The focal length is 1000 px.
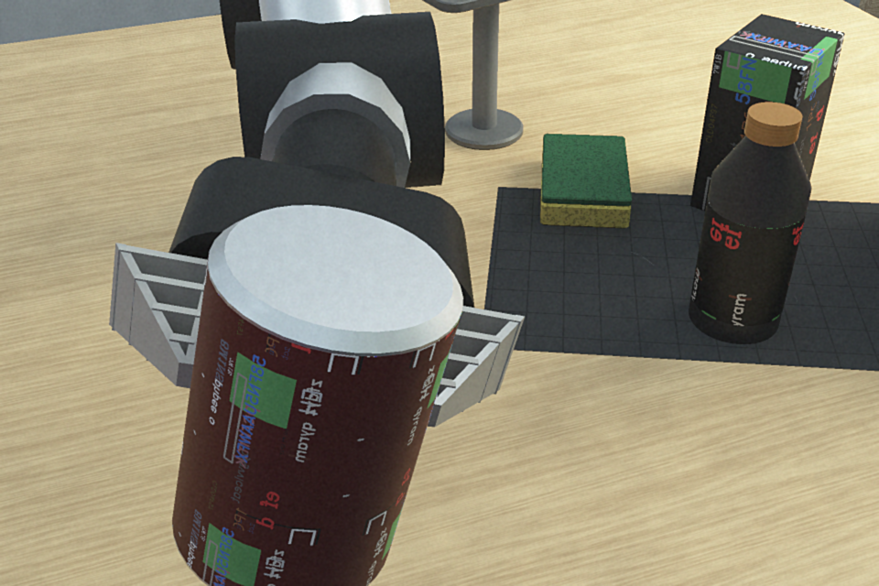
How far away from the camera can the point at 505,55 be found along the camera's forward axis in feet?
3.31

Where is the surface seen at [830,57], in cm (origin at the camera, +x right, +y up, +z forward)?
(27.4, 16.6, 70.5)

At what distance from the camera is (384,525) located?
31.1cm

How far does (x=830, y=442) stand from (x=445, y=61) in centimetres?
57.4

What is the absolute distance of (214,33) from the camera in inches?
41.85

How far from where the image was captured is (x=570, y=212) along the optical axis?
0.74m

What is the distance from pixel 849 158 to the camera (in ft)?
2.72

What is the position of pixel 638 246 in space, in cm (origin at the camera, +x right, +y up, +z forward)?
(14.5, 3.4, 72.9)

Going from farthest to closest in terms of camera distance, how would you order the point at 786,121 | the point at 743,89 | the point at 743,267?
the point at 743,89, the point at 743,267, the point at 786,121

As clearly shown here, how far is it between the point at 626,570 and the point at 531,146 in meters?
0.44

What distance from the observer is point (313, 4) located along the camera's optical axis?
50.4 cm

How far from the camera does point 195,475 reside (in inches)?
11.82

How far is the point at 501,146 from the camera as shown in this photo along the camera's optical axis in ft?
2.78

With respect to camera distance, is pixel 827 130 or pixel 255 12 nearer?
pixel 255 12

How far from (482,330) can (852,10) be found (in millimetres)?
912

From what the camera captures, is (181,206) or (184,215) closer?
(184,215)

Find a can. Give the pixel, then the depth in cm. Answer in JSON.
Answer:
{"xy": [309, 396], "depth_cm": 26.6}

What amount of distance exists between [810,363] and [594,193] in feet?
0.66
